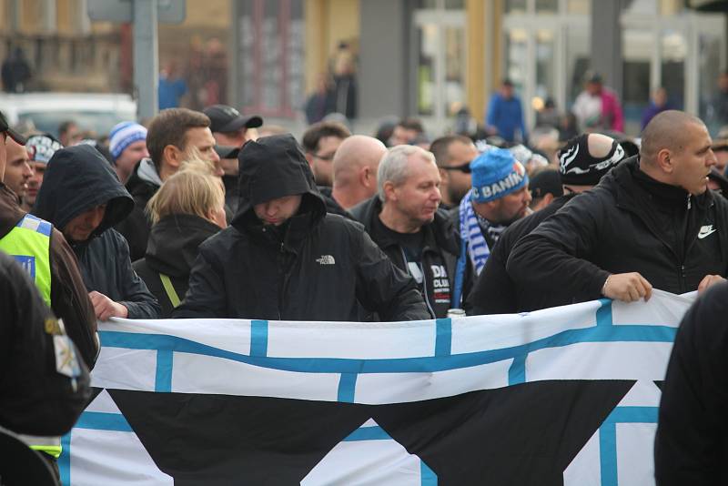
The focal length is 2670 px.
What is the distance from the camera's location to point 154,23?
17938 mm

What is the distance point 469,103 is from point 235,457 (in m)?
47.8

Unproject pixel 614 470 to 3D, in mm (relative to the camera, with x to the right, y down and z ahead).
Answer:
(982, 892, 10461)

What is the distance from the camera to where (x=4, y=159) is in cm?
886

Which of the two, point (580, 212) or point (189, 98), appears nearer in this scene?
point (580, 212)

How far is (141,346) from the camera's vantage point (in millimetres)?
10688

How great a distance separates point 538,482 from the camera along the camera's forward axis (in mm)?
10317

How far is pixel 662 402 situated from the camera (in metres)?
7.00

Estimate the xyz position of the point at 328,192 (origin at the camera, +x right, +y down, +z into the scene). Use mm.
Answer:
(-216, -304, 16074)

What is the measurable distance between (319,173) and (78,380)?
11833 millimetres

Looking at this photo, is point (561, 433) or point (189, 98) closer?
point (561, 433)

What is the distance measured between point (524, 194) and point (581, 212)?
3.29 m

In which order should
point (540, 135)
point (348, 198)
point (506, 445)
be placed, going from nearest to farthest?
1. point (506, 445)
2. point (348, 198)
3. point (540, 135)

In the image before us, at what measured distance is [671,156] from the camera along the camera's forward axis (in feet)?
36.1

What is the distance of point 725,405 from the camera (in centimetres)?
679

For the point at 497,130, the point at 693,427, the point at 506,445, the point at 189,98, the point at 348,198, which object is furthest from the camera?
the point at 189,98

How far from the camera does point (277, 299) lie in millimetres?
10840

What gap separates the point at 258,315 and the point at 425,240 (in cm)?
289

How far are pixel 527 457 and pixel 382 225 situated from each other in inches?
137

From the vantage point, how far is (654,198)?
11128 millimetres

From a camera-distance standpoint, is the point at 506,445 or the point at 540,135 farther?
the point at 540,135

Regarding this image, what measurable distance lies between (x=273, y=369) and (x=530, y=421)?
1033 millimetres

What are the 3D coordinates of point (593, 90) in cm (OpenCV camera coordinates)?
(387, -257, 4497)
